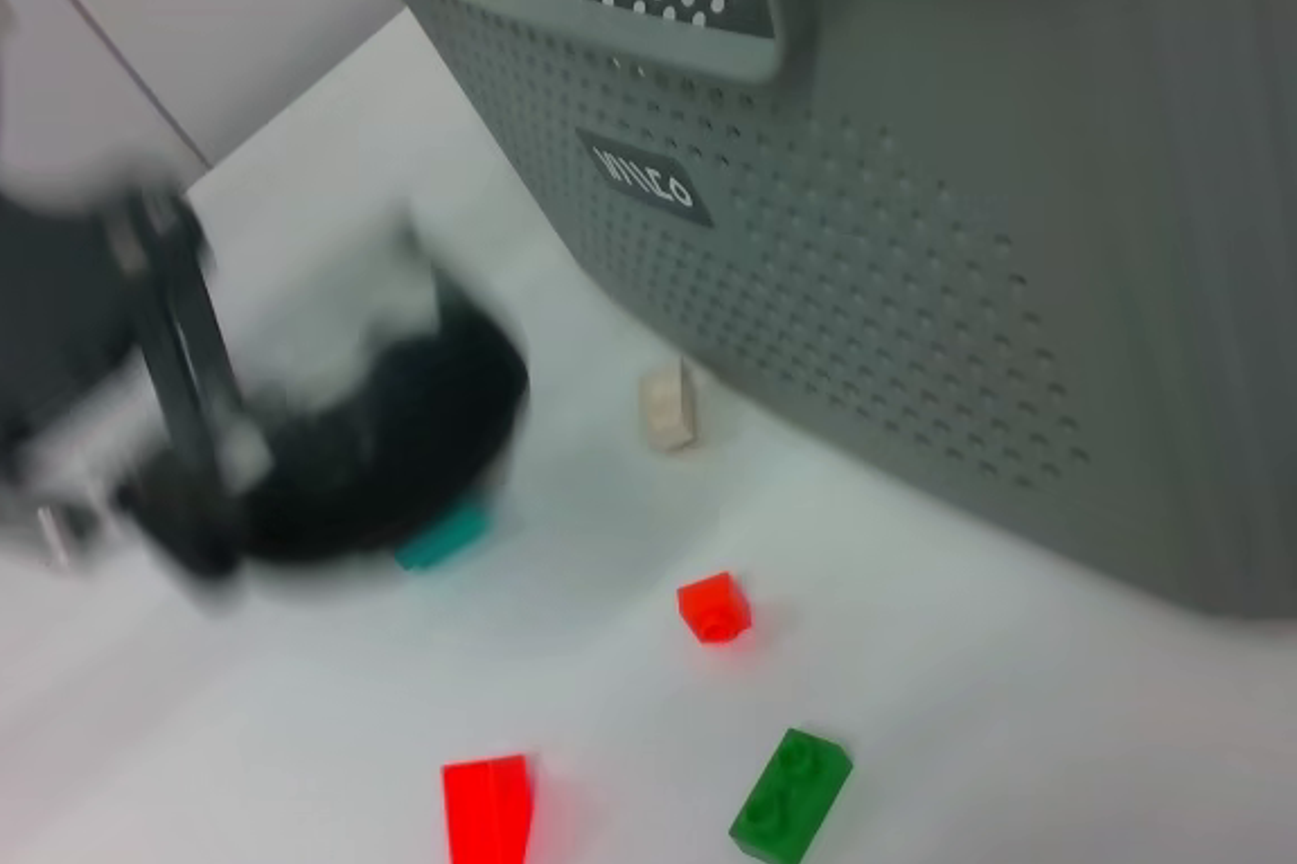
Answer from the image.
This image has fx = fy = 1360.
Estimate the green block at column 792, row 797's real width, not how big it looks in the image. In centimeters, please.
About 1.8 cm

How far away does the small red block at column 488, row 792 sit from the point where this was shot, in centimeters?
About 36.5 cm

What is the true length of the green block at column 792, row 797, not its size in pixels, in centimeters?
About 3.3 cm

